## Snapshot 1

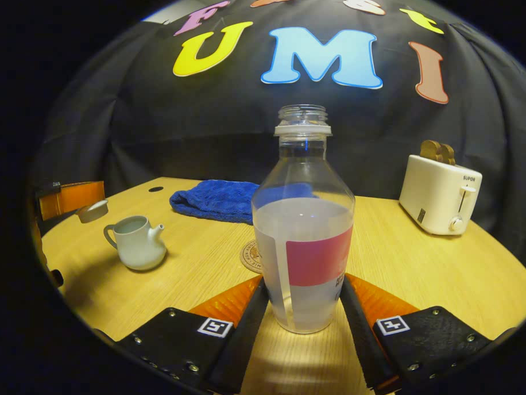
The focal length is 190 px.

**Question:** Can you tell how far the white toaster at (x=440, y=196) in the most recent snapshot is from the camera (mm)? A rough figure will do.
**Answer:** 204

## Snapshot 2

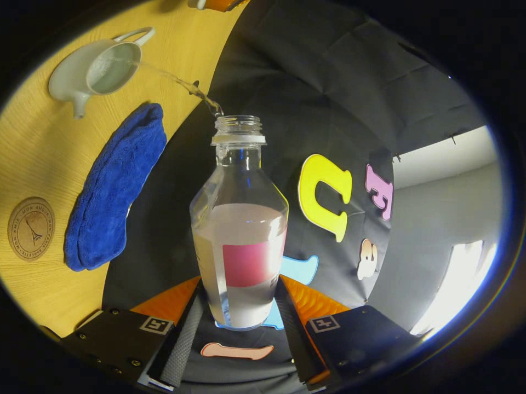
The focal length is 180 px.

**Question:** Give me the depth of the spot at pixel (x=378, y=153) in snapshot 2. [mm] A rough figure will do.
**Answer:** 802

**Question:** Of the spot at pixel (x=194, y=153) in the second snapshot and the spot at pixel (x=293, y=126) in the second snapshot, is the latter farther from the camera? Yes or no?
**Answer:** yes

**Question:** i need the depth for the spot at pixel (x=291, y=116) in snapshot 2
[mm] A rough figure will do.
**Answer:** 624

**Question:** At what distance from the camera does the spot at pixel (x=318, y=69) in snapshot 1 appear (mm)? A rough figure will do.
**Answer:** 385

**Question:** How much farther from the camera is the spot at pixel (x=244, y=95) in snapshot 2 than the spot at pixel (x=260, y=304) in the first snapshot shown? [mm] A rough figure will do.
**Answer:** 447

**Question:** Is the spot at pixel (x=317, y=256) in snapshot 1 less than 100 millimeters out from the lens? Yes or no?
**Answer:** yes

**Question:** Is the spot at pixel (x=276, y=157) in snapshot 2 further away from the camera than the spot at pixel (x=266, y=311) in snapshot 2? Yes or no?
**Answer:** yes

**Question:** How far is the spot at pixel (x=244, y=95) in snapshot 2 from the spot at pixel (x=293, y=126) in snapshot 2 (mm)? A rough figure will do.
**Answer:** 237

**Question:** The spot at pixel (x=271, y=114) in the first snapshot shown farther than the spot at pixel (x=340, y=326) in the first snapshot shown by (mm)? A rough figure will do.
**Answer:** 364

